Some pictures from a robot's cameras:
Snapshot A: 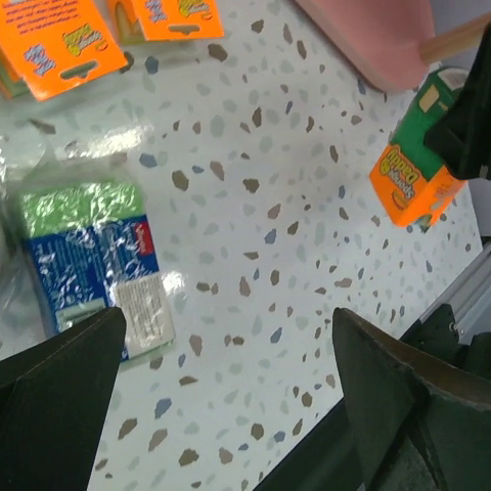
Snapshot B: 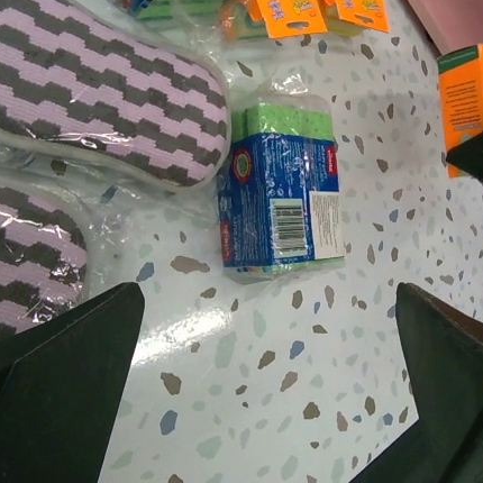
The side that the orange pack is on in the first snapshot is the left.
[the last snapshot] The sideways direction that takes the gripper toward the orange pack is right.
